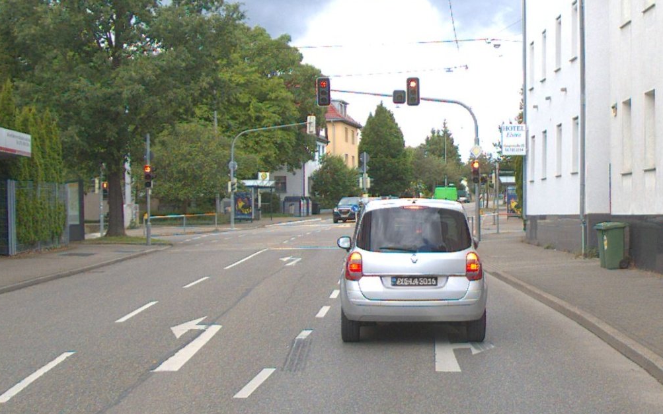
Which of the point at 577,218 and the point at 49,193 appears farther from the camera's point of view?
the point at 49,193

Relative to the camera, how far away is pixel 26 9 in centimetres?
4308

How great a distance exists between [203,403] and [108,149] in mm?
38371

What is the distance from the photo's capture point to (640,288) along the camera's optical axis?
1734 cm

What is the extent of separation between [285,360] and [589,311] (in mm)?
5146

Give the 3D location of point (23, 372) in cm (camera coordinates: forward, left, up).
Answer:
(1071, 296, -152)

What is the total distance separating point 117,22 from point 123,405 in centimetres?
4077

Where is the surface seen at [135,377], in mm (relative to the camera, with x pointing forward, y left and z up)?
(9816, 1746, -1460)

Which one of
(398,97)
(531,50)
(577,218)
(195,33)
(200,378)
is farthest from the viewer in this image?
(195,33)

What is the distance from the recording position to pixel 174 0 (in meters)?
47.3

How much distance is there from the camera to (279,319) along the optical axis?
1453 centimetres

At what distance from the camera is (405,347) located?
1169 cm

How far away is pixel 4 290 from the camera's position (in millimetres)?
21473

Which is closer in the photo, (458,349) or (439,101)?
(458,349)

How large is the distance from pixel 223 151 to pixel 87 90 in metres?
29.9

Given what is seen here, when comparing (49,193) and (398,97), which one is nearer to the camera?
(49,193)

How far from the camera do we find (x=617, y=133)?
76.4ft

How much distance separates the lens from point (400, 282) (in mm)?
11416

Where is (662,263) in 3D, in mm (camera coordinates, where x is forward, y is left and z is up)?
(19862, -6299, -1036)

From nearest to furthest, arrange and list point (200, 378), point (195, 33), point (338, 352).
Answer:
point (200, 378), point (338, 352), point (195, 33)

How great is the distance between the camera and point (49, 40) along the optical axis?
140 ft

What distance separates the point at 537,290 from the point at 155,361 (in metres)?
8.59

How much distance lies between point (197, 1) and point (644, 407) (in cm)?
4565
